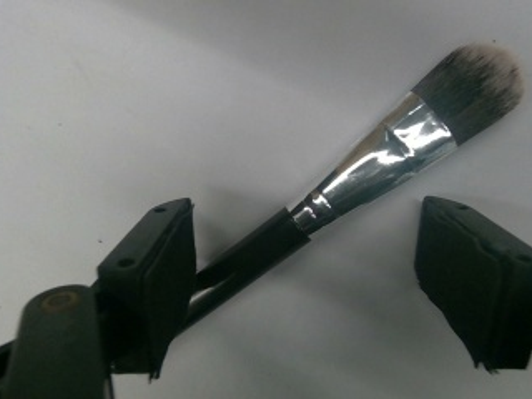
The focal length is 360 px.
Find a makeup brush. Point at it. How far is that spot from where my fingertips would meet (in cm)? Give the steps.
Where the fingertips would meet: at (303, 227), depth ~ 11.2 cm
Makeup brush: at (467, 92), depth ~ 9.6 cm
Forward = object depth - fingertip depth = 9.6 - 11.2 = -1.6 cm
Right of the fingertips ~ 4.2 cm
Down from the fingertips ~ -3.7 cm
Total distance = sqrt(forward**2 + right**2 + down**2) = sqrt((-1.6)**2 + 4.2**2 + (-3.7)**2) = 5.8 cm
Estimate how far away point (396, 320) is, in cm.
10.8
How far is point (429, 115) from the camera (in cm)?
9.8
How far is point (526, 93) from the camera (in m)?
0.097
